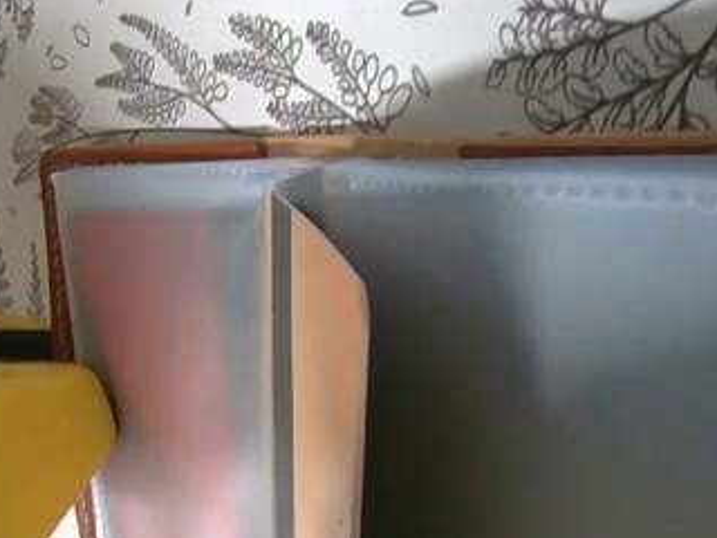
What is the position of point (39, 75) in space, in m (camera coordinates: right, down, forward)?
(-0.061, -0.037, 0.166)

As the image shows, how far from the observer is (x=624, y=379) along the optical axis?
0.252 ft

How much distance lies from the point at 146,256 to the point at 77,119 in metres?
0.039

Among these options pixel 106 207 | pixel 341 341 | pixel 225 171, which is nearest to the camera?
pixel 341 341

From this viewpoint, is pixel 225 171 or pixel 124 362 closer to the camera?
pixel 225 171

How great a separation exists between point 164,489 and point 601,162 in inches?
3.72

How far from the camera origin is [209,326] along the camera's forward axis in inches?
4.98

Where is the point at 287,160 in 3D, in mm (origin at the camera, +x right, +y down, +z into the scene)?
(-9, -13, 109)

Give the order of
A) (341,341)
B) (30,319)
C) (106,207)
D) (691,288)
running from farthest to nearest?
(30,319) > (106,207) > (341,341) > (691,288)

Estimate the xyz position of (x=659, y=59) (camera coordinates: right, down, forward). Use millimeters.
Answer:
(28, -19, 83)

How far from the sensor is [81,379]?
0.464 ft

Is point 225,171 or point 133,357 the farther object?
point 133,357

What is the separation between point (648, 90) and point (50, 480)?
4.04 inches

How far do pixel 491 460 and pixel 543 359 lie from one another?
0.013 metres

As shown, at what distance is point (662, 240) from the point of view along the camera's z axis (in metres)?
0.073

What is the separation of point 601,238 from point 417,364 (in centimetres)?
2.7

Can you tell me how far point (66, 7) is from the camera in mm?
155

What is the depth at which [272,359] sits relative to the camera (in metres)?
0.118

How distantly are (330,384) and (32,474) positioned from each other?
5.9 centimetres

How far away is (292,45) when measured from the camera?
116 mm

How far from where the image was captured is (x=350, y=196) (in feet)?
0.325

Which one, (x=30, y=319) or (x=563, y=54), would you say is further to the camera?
(x=30, y=319)

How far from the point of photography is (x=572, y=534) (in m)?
0.083
